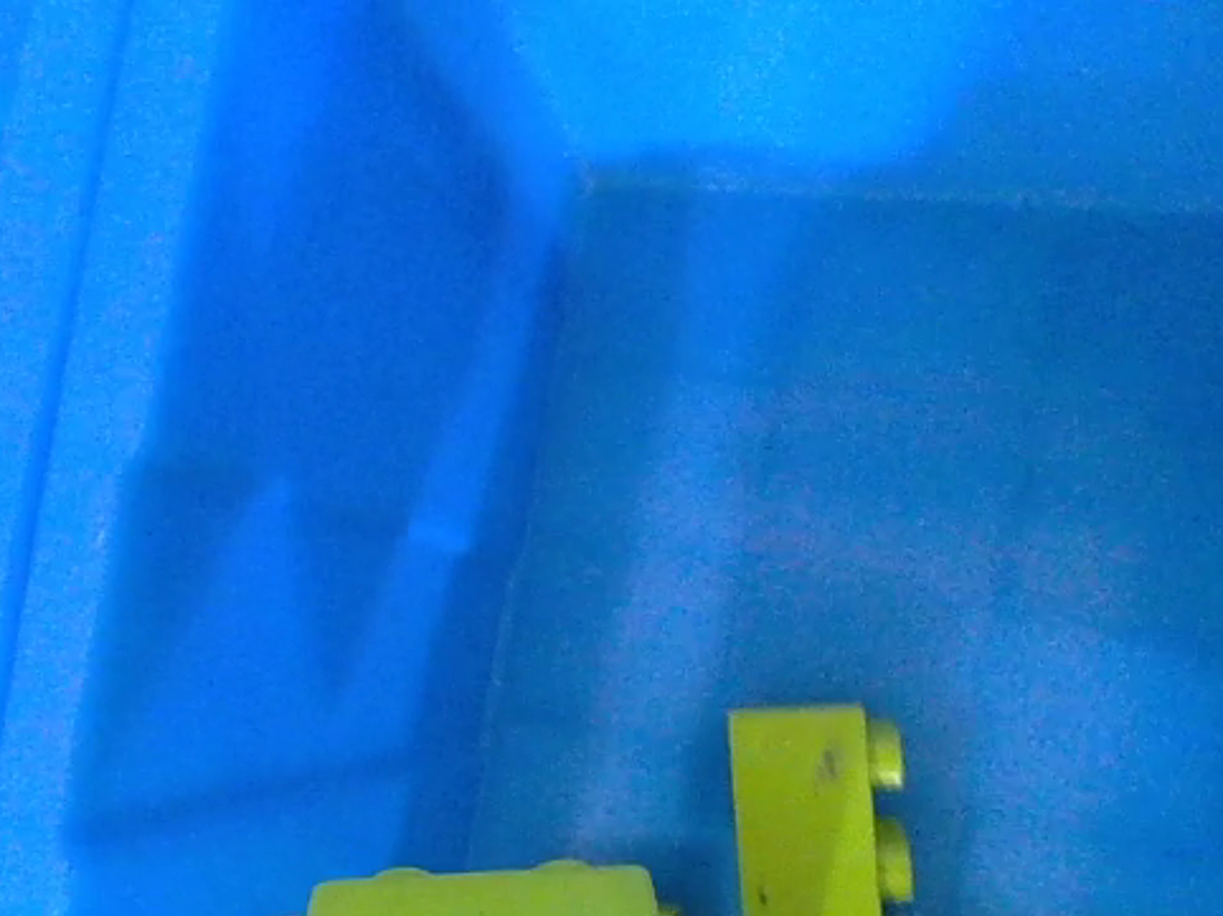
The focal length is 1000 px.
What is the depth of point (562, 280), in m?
0.19
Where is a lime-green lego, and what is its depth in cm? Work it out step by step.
Pixel: (825, 861)
Edge pixels: (739, 859), (906, 846)
Apparent size = √((906 - 739)² + (859 - 846)²) = 168 px
Physical size ≈ 2.5 cm
Distance = focal length × physical size / apparent size = 1000 × 2.5 / 168 = 14.9 cm
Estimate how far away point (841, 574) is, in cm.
17.3
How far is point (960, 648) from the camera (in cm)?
16.6
